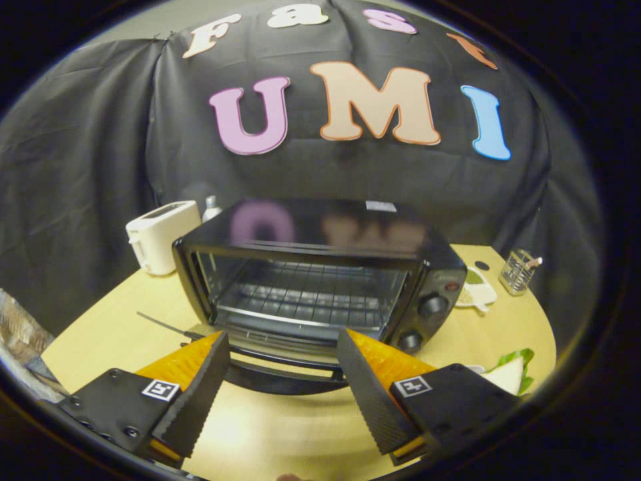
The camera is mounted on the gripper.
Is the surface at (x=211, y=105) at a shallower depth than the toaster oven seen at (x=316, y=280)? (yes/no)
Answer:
No.
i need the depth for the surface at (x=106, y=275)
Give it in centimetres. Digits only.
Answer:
51.4
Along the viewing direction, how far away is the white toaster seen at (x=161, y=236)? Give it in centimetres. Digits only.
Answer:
41.4
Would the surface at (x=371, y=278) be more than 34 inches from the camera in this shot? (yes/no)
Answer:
No.
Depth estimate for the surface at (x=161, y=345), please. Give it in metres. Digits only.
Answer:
0.256
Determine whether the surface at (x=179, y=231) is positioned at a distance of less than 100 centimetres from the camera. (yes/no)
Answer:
Yes.
